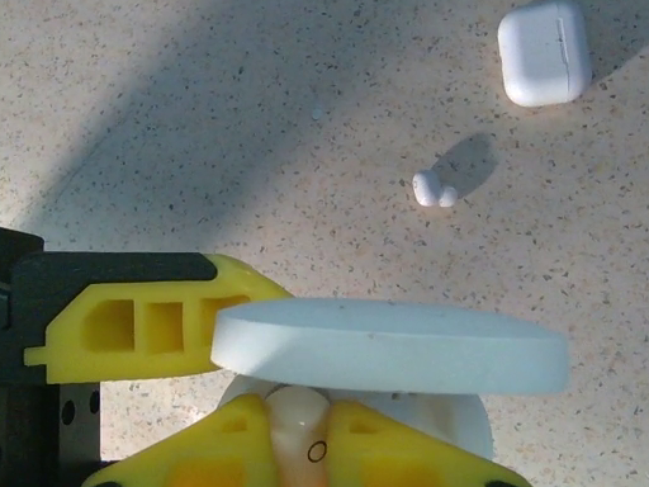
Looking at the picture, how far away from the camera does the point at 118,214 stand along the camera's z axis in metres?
0.344

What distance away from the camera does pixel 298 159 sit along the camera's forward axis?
1.056 feet

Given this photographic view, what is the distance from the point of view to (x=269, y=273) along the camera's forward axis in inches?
12.45

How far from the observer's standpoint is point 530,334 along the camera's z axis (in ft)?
0.241

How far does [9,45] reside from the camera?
1.262ft

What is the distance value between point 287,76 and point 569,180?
0.185 metres

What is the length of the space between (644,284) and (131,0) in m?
0.388

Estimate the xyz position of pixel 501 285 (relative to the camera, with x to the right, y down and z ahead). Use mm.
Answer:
(100, 24, 287)

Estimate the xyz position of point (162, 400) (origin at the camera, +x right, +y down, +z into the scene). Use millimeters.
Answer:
(-107, 103, 320)

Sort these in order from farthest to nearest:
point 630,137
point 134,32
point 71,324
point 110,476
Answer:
point 134,32, point 630,137, point 71,324, point 110,476

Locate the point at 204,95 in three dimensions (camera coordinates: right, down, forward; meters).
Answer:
(-0.084, -0.103, 0.342)

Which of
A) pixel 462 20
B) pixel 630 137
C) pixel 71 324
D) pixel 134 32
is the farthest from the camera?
pixel 134 32

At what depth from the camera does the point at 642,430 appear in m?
0.265

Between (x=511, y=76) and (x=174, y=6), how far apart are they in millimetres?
240

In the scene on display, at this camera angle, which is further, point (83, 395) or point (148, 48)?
point (148, 48)

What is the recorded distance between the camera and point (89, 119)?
0.359 metres

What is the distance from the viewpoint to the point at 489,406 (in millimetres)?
282

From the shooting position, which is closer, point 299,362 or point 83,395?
point 299,362

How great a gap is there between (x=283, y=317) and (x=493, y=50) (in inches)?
10.99

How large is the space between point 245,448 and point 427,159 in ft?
0.845

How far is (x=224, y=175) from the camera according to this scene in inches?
13.03

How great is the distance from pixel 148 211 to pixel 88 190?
5.4 cm
